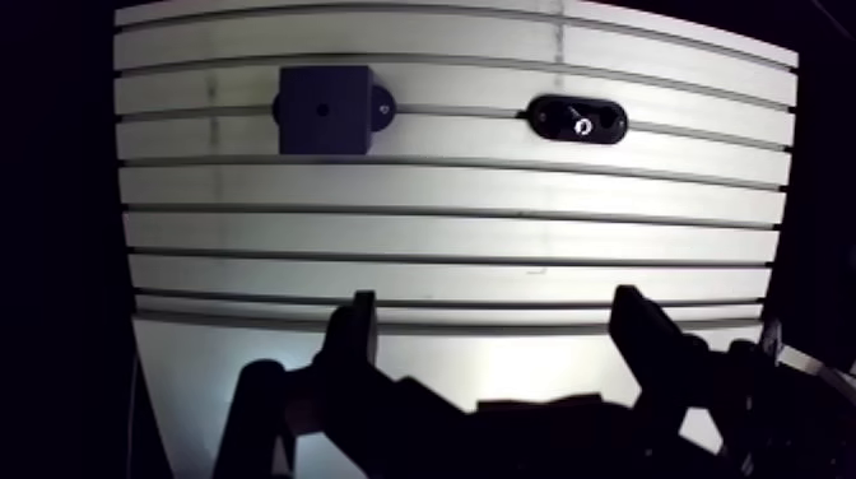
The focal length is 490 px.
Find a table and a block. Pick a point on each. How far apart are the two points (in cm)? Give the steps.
Table: pixel (446, 242), depth ≈ 49.6 cm
Block: pixel (307, 126), depth ≈ 39.3 cm
Gap across the image ≈ 15.5 cm
Depth gap = 49.6 − 39.3 = 10.3 cm
Distance = √(gap across the image² + depth gap²) = √(15.5² + 10.3²) = 18.6 cm
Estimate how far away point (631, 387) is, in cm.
53.7
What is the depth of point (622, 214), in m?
0.49
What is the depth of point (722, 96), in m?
0.45
